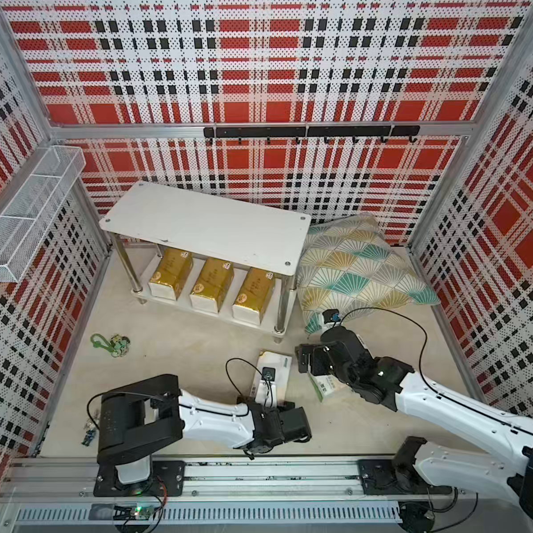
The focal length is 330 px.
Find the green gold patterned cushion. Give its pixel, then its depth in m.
(348, 264), 0.953 m
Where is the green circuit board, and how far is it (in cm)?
(120, 512), 73.5 cm
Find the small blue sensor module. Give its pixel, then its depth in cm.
(90, 424), 47.9 cm
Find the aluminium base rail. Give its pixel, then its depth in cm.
(275, 493), 74.3 cm
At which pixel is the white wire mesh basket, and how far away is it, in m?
(4, 256), 0.694 m
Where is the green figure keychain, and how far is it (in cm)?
(118, 346), 95.4 cm
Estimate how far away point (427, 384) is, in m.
0.537
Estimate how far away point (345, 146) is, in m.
0.983
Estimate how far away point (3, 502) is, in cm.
73.2
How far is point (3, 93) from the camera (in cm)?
76.7
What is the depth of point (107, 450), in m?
0.435
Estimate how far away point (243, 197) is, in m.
1.140
